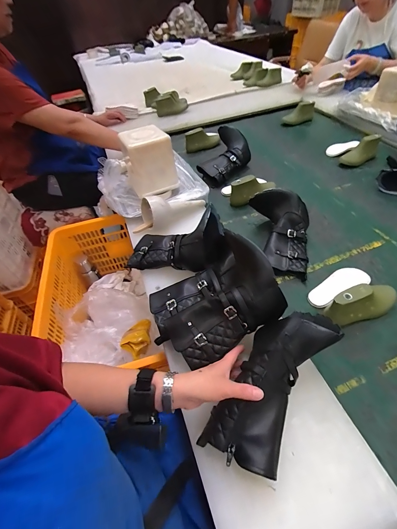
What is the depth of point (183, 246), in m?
0.55
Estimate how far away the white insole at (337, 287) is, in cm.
60.9
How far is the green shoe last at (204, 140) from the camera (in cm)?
112.6
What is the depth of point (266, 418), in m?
0.35
